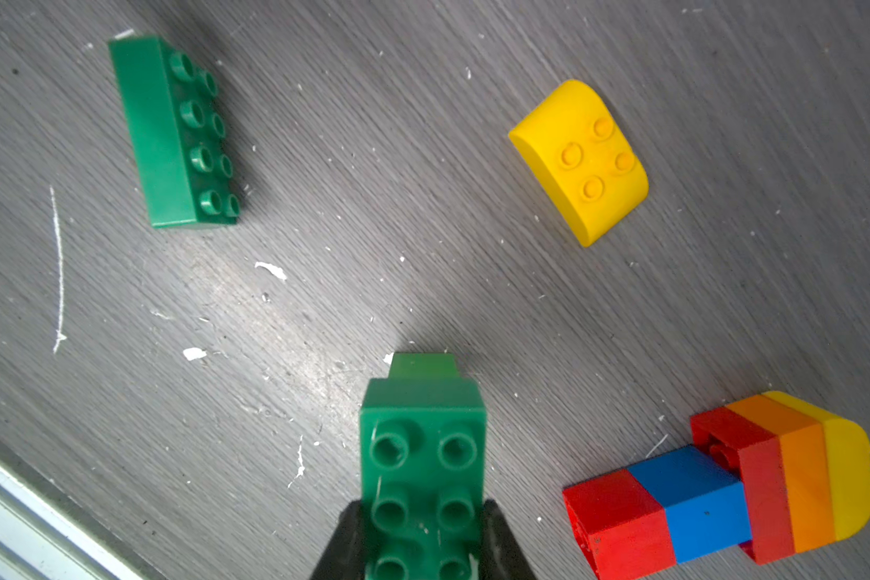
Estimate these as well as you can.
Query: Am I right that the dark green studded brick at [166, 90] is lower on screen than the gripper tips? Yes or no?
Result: No.
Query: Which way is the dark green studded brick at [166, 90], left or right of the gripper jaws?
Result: Confirmed: left.
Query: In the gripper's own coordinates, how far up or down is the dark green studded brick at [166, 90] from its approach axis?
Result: You'd move 10.0 cm up.
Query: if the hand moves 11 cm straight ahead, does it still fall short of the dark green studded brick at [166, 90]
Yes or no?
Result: no
